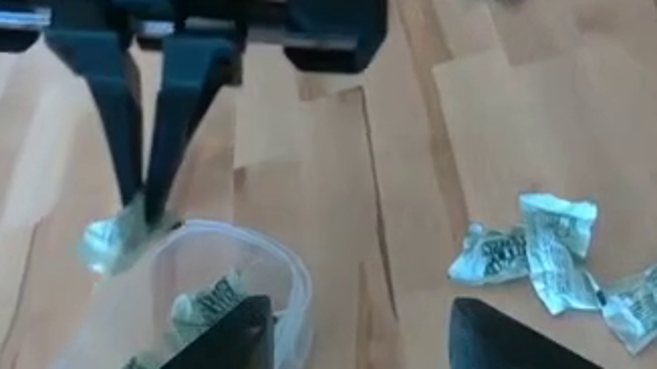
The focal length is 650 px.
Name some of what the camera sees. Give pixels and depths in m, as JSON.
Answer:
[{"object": "packet", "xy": [113, 240], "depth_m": 0.243}]

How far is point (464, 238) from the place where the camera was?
1.018 feet

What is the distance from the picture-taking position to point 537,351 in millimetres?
84

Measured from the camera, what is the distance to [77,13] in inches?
9.65

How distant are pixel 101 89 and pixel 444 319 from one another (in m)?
0.180

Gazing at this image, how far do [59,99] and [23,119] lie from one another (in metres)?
0.033

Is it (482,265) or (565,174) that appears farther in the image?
(565,174)

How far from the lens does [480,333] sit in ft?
0.296

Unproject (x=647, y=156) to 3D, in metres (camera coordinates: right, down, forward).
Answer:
(0.155, -0.013, 0.323)

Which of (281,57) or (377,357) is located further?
(281,57)

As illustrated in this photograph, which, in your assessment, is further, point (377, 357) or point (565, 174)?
point (565, 174)

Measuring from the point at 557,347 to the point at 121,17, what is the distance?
0.222m

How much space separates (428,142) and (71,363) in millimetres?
231

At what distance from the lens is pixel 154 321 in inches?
13.70

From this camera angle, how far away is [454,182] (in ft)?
1.140

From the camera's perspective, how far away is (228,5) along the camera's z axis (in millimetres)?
259

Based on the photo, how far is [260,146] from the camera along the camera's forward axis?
0.408m

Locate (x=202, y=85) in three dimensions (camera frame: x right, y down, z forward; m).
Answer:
(-0.049, -0.038, 0.255)
